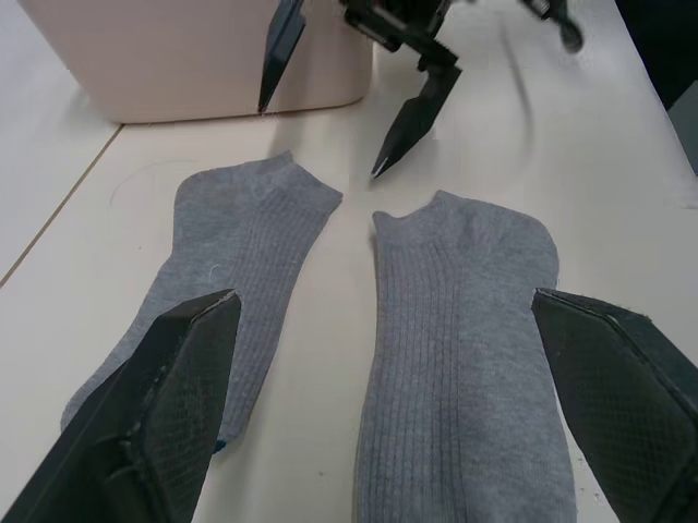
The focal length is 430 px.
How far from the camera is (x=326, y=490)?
0.555 ft

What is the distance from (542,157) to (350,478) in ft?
0.742

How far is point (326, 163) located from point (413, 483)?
0.657 ft

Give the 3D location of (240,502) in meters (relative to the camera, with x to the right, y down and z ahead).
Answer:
(-0.044, 0.098, 0.172)

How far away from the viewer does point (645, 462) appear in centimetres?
6.3

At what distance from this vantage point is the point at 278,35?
0.218 meters

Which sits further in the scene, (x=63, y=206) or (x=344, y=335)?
(x=63, y=206)

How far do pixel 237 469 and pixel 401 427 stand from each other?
0.072 meters

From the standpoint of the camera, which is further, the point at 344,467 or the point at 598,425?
the point at 344,467

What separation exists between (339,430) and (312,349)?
4.0cm

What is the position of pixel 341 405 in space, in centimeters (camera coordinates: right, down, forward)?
(-0.3, 6.4, 18.8)

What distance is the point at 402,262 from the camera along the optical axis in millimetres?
225

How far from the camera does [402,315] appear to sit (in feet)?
0.677

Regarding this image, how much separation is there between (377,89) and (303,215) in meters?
0.150

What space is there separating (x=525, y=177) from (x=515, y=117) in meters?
0.065

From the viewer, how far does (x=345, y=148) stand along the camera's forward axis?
297 mm

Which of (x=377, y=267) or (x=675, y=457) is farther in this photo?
(x=377, y=267)

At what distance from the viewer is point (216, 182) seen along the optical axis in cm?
26.1

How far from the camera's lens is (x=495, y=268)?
0.700 feet

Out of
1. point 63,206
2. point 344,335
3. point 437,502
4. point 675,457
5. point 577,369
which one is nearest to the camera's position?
point 675,457

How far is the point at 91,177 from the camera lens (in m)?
0.304

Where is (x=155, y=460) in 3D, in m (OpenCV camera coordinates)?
(-0.026, 0.027, 0.058)

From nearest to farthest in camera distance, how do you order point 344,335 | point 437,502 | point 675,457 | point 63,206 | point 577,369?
point 675,457 < point 577,369 < point 437,502 < point 344,335 < point 63,206
